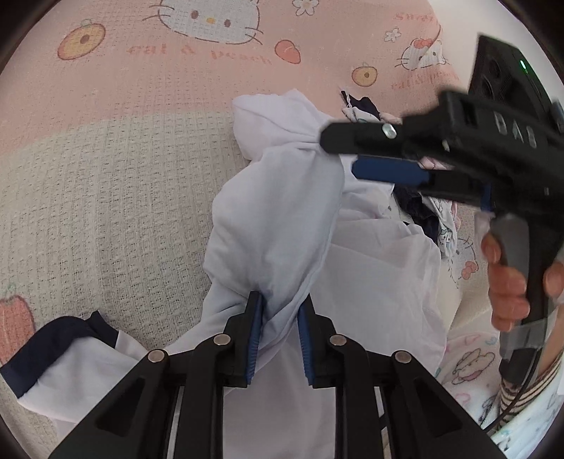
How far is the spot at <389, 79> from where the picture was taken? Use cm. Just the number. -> 41.8
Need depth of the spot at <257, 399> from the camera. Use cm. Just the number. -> 11.1
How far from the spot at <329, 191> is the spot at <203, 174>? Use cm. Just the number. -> 9.1
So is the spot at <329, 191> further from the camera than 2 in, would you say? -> yes
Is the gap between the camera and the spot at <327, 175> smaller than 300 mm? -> yes
